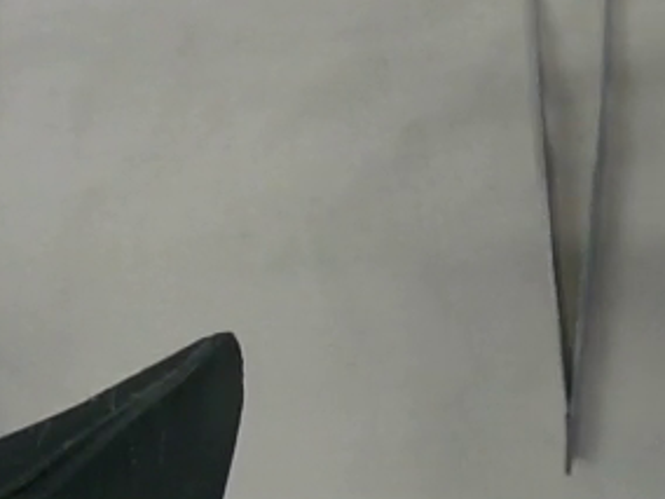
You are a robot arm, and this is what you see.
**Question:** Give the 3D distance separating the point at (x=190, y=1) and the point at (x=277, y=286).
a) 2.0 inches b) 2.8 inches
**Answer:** b

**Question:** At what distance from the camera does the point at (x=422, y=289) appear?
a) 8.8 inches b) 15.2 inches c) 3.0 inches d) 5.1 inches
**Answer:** a

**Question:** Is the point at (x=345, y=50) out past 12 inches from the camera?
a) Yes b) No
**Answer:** b

